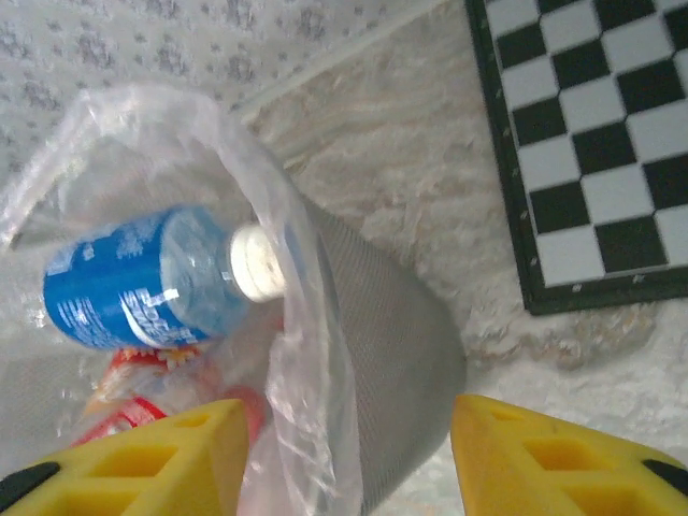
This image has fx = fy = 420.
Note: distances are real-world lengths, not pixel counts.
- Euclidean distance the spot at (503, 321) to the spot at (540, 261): 6.9 centimetres
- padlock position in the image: no padlock visible
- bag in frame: true
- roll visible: false
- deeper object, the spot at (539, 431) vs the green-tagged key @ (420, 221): green-tagged key not visible
